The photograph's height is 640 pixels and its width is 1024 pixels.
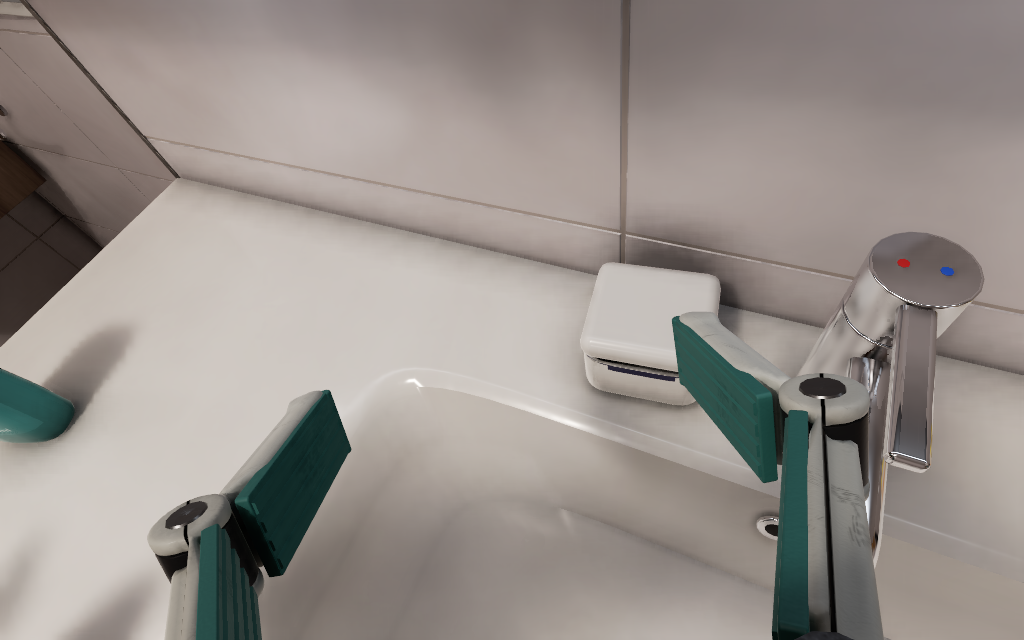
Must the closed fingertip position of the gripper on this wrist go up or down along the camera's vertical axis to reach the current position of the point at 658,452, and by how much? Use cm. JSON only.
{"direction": "down", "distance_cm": 6.7}

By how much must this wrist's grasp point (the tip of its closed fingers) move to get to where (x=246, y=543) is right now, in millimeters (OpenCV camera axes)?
(-62, 29, -42)

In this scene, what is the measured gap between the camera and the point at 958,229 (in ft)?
0.946

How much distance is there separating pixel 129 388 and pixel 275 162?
0.816 ft

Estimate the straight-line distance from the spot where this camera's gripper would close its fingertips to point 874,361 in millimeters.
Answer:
197

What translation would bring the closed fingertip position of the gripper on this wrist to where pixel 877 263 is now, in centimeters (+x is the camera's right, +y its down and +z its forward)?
(16.4, -5.0, 6.3)

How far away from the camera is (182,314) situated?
51.2cm

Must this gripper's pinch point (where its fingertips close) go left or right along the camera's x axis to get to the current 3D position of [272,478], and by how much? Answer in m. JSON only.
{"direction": "left", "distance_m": 0.059}

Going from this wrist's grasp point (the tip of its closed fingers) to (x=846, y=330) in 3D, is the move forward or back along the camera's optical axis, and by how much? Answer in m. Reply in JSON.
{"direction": "forward", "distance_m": 0.089}

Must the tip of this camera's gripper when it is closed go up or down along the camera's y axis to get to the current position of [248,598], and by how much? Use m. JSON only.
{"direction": "down", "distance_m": 0.035}

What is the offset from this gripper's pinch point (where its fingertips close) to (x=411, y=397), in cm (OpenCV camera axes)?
(-8.0, 3.8, 26.2)

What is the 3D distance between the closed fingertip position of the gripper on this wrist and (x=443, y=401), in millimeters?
269

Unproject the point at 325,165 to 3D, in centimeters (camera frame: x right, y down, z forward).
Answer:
(-17.4, -14.4, 49.3)

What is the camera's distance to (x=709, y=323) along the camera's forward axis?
6.29 inches

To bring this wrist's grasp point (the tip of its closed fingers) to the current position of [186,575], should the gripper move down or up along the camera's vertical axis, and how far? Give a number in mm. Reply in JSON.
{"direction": "down", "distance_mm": 25}

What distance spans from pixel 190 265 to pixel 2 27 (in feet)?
2.348

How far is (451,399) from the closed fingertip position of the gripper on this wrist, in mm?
264

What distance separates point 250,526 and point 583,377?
0.300 meters

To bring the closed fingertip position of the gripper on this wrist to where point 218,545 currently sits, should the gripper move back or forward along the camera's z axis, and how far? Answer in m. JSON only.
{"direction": "back", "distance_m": 0.061}

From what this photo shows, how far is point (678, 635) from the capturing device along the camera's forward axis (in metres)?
0.381
